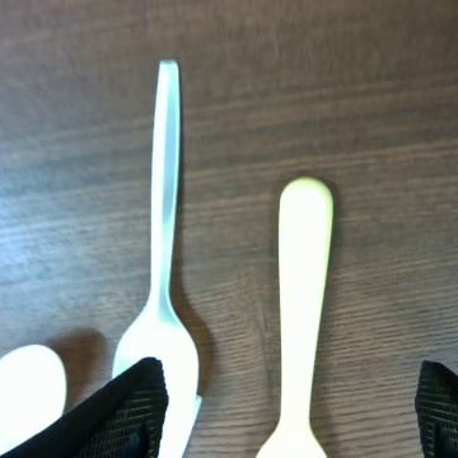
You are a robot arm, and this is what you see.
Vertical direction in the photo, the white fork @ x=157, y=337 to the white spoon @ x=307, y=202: up.
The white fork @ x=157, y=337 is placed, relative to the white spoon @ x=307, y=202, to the left in this shot.
